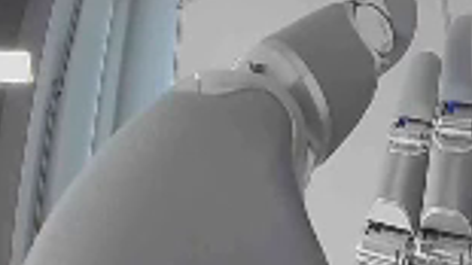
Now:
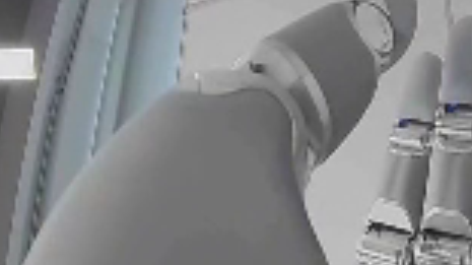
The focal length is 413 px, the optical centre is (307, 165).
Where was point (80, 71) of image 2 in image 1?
[77, 72]
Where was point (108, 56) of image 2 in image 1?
[104, 56]
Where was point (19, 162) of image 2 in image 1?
[19, 166]
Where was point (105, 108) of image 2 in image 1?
[102, 108]
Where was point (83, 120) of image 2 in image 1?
[82, 121]
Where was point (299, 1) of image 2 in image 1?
out of view
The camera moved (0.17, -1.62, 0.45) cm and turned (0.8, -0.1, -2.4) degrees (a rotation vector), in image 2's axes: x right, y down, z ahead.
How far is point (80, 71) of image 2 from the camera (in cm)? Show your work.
Same point in image 1: (77, 72)
Lens distortion: too large to triangulate
Depth ≈ 181.6 cm
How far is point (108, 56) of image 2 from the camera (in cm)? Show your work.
Same point in image 1: (104, 56)
Lens distortion: too large to triangulate
Depth ≈ 201.7 cm
